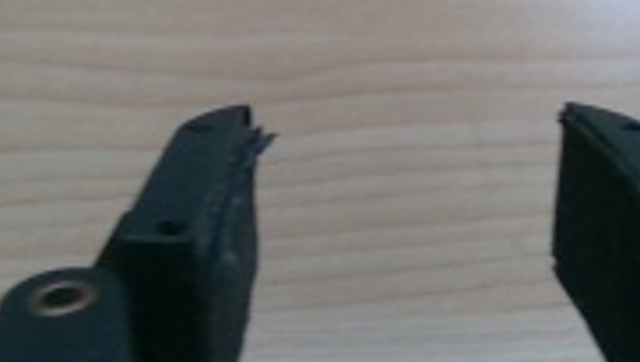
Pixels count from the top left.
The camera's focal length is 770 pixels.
<question>I'd like to know which is nearer the camera: the surface at 444,121 or the surface at 571,258.</question>
<answer>the surface at 571,258</answer>
<question>What's the distance to the surface at 448,131 from the camera position? Roughly is fine.</question>
<answer>20 cm</answer>
<question>How far away from the viewer does the surface at 47,346 sit? Roughly is fine.</question>
<answer>6 cm</answer>
<question>Depth of the surface at 346,332 from the viewer? Roughly is fine.</question>
<answer>17 cm</answer>
